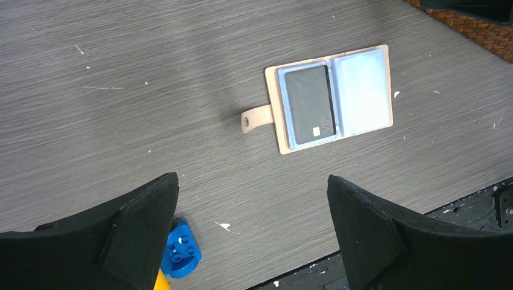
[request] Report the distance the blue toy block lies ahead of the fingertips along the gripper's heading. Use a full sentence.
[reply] The blue toy block lies ahead of the gripper tips, along the gripper axis, by 0.015 m.
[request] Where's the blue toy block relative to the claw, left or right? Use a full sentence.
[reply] To reach the blue toy block, the hand has to go left.
